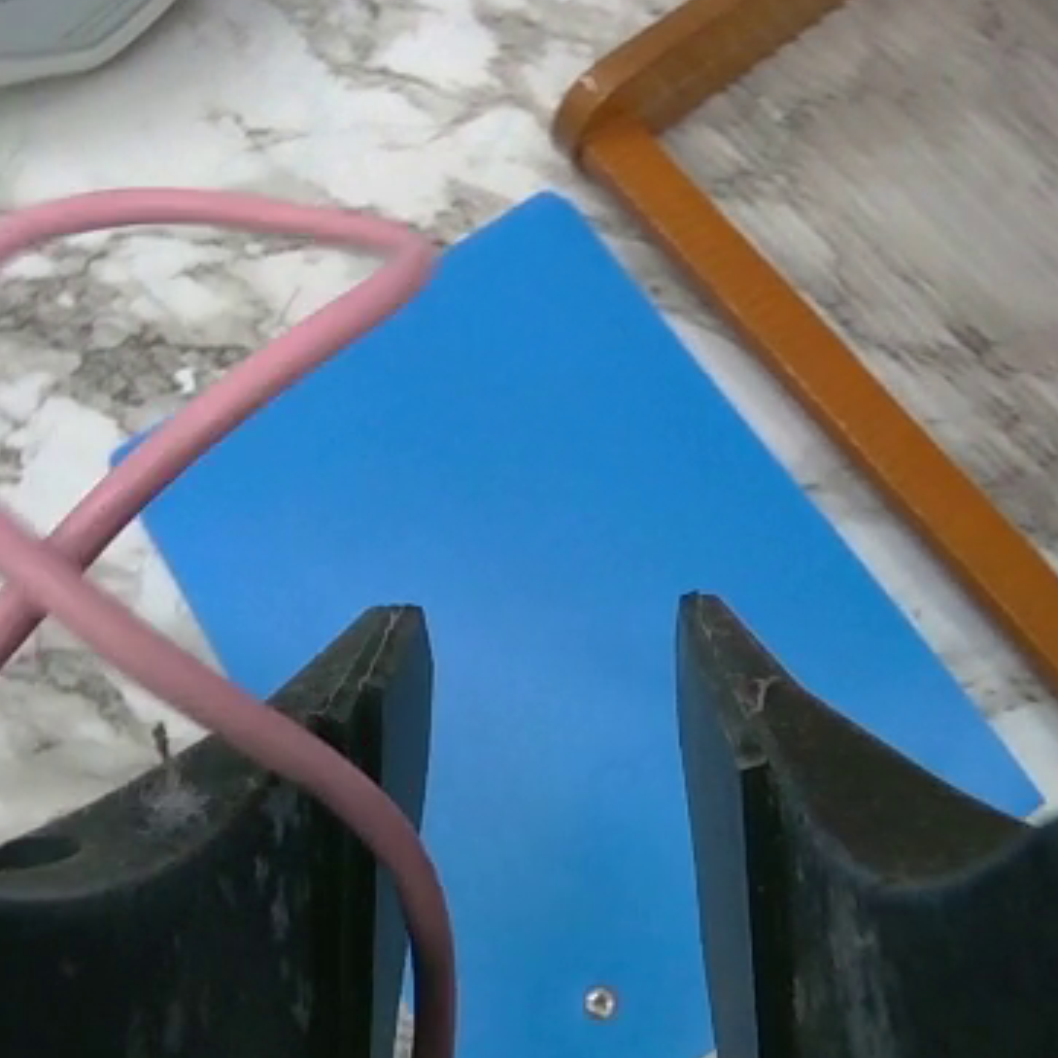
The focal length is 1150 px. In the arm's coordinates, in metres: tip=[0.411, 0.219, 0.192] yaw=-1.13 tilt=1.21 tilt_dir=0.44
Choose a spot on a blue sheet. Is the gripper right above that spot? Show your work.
Blue sheet: pixel (520, 464)
Going straight down, the gripper lands at: (589, 755)
Error right in the picture ≈ -0.020 m
Error up in the picture ≈ 0.082 m
Picture right, in the arm's axes = (cos(yaw), sin(yaw)) = (cos(-1.13), sin(-1.13)) = (0.427, -0.904)
Picture up, in the arm's axes = (-sin(yaw), cos(yaw)) = (0.904, 0.427)
Move = error right × picture right + error up × picture up = -0.020 × (0.427, -0.904) + 0.082 × (0.904, 0.427) = (0.066, 0.053) m
Goal = tip + move = (0.411, 0.219) + (0.066, 0.053) = (0.477, 0.272) m
Distance to move = √(0.066² + 0.053²) = 0.085 m
Lined up (within 0.02 m)? 0.085 ≥ 0.02, so no
